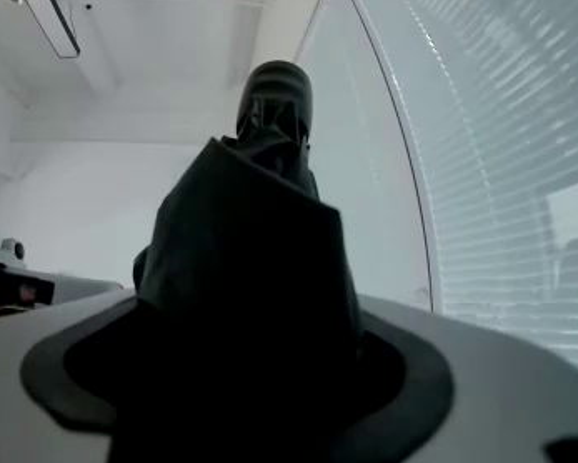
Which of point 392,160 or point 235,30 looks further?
point 235,30

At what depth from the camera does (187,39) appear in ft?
6.885

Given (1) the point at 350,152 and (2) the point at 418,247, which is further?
(1) the point at 350,152

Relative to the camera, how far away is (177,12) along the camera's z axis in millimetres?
1733

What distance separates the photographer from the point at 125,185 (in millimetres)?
2351

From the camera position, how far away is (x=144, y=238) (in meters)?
2.369

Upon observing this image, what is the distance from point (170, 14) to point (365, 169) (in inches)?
100.96

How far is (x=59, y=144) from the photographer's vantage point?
2.113 metres

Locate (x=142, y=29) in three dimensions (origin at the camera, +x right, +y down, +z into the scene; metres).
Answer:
(-1.520, -2.095, 1.801)

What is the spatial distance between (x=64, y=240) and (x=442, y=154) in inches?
123.91

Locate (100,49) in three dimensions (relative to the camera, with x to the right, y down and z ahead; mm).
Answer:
(-2080, -1955, 1818)

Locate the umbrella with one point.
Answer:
(250, 262)

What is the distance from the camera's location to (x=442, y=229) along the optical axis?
56.0cm

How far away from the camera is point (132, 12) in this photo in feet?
5.139

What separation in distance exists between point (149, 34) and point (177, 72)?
0.684 meters

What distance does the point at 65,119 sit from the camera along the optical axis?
2201 mm

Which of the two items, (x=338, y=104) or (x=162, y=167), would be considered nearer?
(x=338, y=104)

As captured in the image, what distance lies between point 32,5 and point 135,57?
154.6cm
